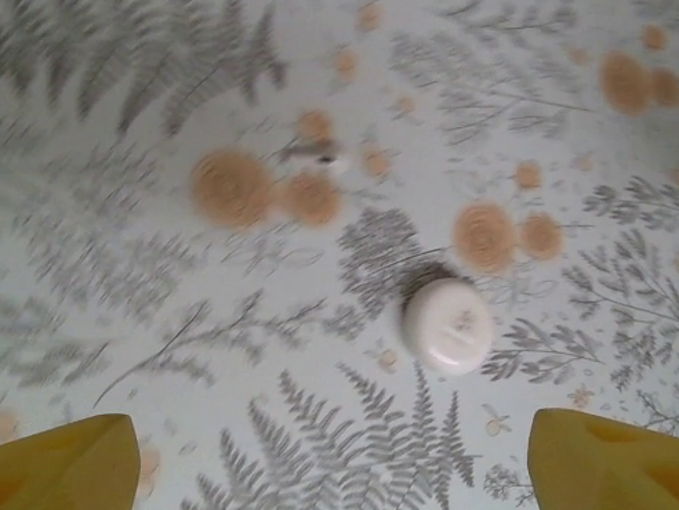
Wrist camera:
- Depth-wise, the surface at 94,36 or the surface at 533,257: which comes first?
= surface at 94,36
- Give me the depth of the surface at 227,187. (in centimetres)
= 26.1
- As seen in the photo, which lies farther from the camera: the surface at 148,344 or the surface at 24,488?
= surface at 148,344
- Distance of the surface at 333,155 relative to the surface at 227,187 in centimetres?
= 6.0
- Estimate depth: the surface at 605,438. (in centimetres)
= 8.3
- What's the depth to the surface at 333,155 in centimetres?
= 28.5
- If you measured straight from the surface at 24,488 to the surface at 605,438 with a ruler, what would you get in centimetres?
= 8.2
